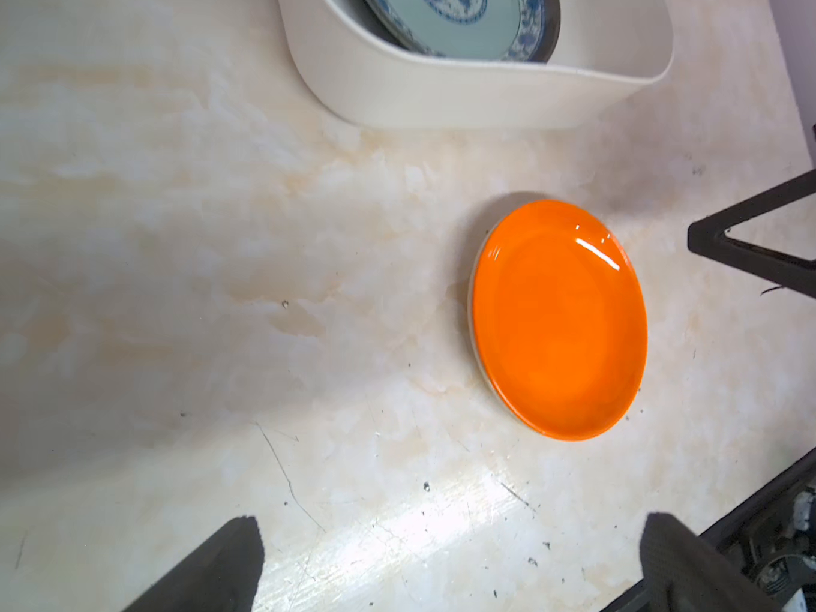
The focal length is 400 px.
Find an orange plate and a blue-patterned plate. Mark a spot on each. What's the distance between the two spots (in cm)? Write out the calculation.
Orange plate: pixel (560, 321), depth ≈ 29.6 cm
Blue-patterned plate: pixel (458, 6), depth ≈ 28.7 cm
Gap in the image plane ≈ 22.3 cm
Depth gap = 29.6 - 28.7 = 0.9 cm
Straight-line distance = sqrt(gap in the image plane^2 + depth gap^2) = sqrt(22.3^2 + 0.9^2) = 22.3 cm
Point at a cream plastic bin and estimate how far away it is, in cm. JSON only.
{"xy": [458, 93], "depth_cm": 21.6}
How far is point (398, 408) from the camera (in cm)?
23.5
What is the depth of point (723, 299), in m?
0.399
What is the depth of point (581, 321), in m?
0.304
